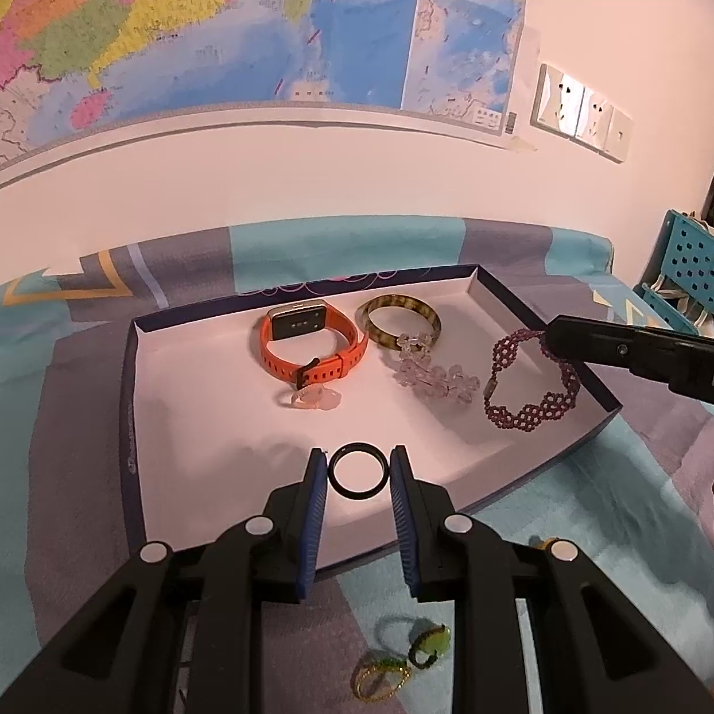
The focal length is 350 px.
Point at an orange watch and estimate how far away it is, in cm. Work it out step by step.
Position in the image: (298, 319)
Endpoints: (261, 356), (357, 328)
Size in the image = sqrt((357 - 261)^2 + (356 - 328)^2) = 100 px
Real size: about 6.8 cm
Distance = focal length * real size / size in the image = 350 * 6.8 / 100 = 23.8 cm
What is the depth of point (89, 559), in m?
0.120
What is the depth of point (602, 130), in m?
0.332
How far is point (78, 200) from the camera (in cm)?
20.7
